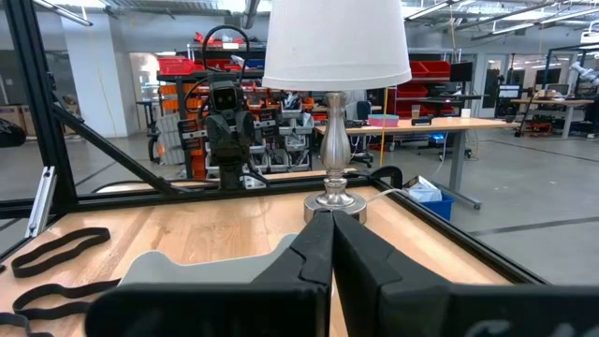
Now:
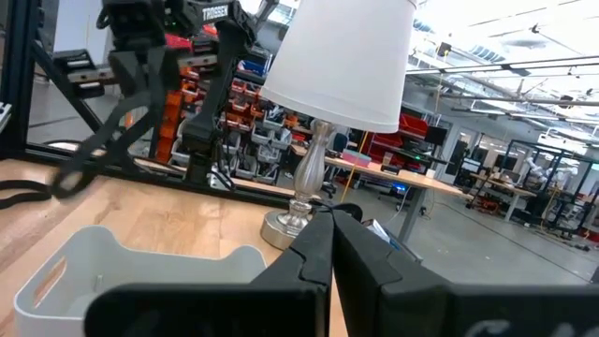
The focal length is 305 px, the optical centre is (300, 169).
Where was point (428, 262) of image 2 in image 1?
[487, 204]
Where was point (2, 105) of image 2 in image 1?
[47, 168]
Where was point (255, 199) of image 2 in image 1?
[292, 189]
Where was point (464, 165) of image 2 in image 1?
[502, 93]
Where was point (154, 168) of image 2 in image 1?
[191, 187]
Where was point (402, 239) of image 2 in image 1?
[454, 187]
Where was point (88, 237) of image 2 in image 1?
[145, 263]
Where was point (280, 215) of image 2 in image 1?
[318, 197]
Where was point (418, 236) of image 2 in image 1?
[470, 180]
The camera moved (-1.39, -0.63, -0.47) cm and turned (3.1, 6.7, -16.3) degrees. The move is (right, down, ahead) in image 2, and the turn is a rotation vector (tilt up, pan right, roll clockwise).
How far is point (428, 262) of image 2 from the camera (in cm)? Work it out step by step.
Same point in image 1: (487, 204)
Lens distortion: small
Without the rotation = (487, 204) rotated by (-3.1, -6.7, 16.3) degrees = (425, 262)
Shift in x = 425 - 428 = -3 px, too small to triangulate
Depth by eye ≈ 249.3 cm
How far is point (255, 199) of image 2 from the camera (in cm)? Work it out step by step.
Same point in image 1: (292, 189)
Lens distortion: small
Without the rotation = (292, 189) rotated by (-3.1, -6.7, 16.3) degrees = (249, 198)
Shift in x = 249 - 255 = -6 px, too small to triangulate
Depth by eye ≈ 69.2 cm
